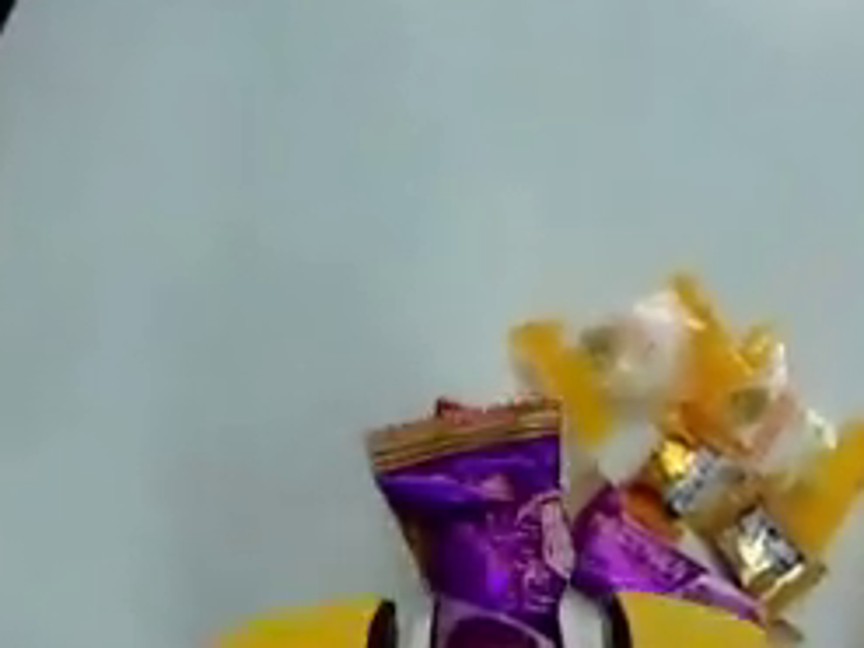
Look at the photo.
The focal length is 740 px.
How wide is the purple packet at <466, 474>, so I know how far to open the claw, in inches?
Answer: Approx. 1.2 inches
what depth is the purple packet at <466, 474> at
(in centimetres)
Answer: Approx. 13.5 centimetres
